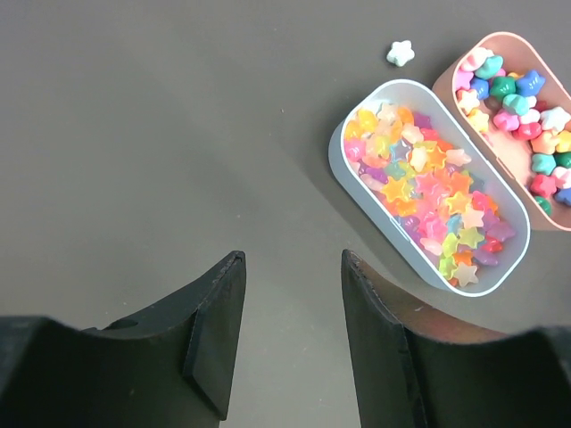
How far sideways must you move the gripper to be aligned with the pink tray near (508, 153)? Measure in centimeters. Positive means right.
+21.4
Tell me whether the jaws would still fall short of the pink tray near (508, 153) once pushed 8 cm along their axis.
Yes.
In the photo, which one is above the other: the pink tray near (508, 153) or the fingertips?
The pink tray near (508, 153).
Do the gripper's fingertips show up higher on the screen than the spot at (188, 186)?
No.
